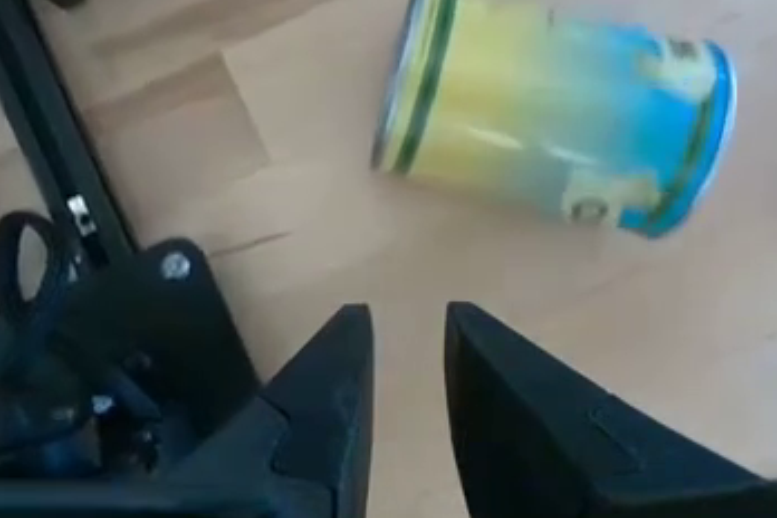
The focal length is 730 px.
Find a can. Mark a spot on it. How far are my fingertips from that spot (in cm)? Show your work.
Where the fingertips would meet: at (399, 334), depth ≈ 11.0 cm
Can: at (557, 112), depth ≈ 21.2 cm
Forward = object depth − fingertip depth = 21.2 − 11.0 = 10.2 cm
Right of the fingertips ≈ 5.6 cm
Down from the fingertips ≈ -4.7 cm
Total distance = √(forward² + right² + down²) = √(10.2² + 5.6² + (-4.7)²) = 12.5 cm
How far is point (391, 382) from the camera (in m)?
0.279
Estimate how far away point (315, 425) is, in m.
0.067
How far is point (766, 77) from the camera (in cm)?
27.8
